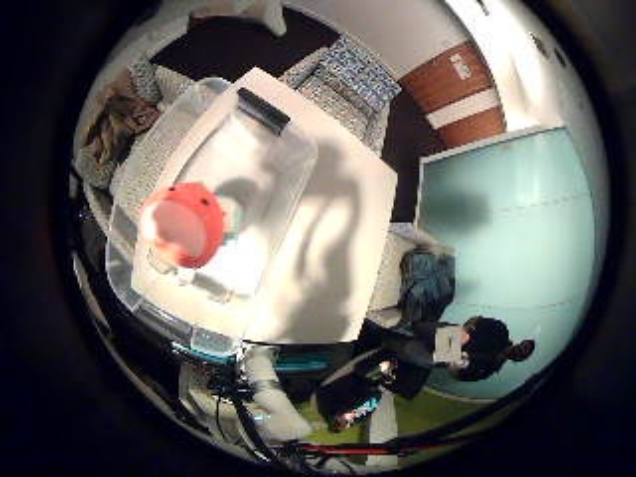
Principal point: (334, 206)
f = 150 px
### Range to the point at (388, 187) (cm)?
69.4

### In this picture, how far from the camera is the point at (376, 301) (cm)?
98.9

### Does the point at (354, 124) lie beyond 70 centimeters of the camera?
Yes

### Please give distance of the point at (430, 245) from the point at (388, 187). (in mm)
1070

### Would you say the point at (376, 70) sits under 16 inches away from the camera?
No

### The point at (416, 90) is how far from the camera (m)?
2.994

